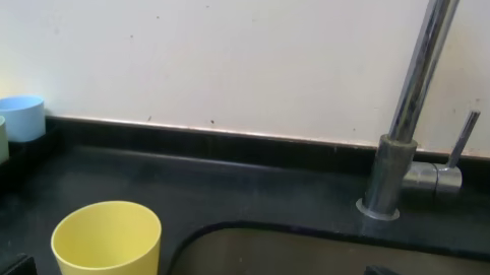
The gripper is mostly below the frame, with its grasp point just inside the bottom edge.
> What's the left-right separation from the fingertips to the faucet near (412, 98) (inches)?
8.1 right
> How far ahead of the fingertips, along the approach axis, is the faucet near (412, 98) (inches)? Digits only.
9.9
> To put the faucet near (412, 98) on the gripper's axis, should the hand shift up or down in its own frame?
down
